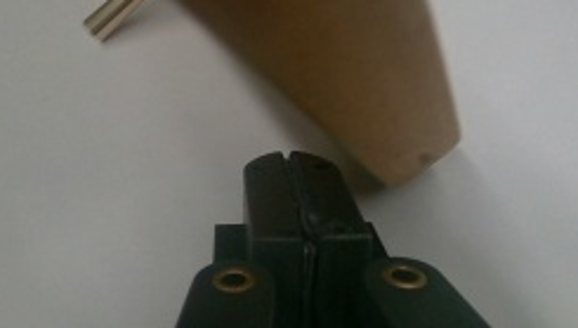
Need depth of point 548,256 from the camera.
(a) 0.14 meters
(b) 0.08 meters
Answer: a
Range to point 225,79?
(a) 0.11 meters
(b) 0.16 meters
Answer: b
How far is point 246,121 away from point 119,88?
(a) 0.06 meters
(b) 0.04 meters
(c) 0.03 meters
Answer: b
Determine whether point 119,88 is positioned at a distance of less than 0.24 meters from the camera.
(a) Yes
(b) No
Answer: a
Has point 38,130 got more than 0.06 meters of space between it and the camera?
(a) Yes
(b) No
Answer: a
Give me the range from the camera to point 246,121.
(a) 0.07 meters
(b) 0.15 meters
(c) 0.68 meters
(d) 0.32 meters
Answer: b
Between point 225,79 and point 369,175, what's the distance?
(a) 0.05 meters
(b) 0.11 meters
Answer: a
